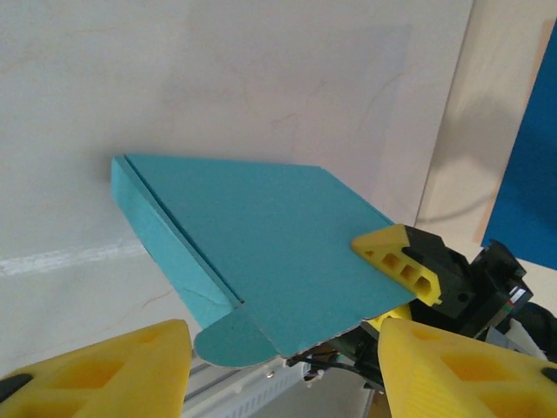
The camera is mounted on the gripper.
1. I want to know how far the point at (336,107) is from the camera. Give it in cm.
about 38.5cm
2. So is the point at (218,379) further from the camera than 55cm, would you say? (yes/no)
no
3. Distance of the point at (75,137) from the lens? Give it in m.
about 0.198m
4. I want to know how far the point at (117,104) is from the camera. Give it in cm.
about 21.1cm
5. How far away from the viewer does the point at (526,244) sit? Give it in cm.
about 62.9cm
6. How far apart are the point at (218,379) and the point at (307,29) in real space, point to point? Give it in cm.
about 36.4cm
